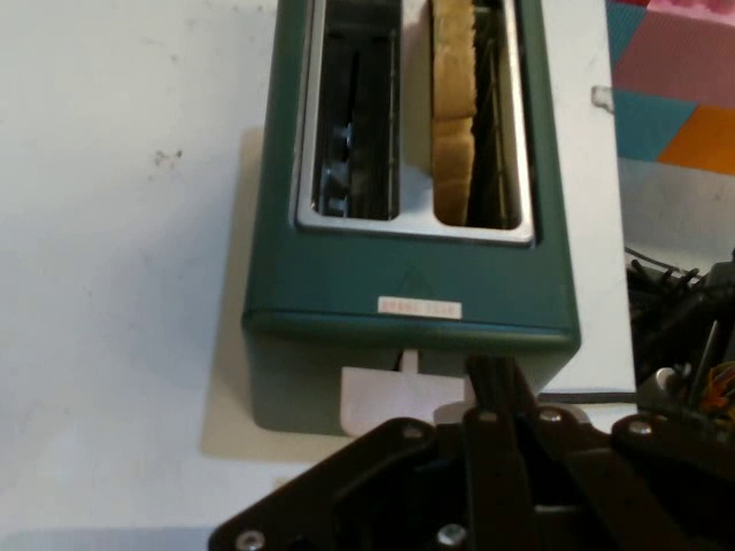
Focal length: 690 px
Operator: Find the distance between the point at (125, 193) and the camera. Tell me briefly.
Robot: The point at (125, 193) sits about 44.3 centimetres away.
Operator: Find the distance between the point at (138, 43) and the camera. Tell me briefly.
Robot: The point at (138, 43) sits about 50.1 centimetres away.
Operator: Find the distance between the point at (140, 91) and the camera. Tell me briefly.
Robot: The point at (140, 91) sits about 48.1 centimetres away.
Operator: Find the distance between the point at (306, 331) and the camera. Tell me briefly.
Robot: The point at (306, 331) sits about 24.8 centimetres away.
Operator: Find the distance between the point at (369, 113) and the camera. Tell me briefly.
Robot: The point at (369, 113) sits about 38.8 centimetres away.
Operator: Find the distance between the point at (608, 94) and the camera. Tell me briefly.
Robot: The point at (608, 94) sits about 52.0 centimetres away.
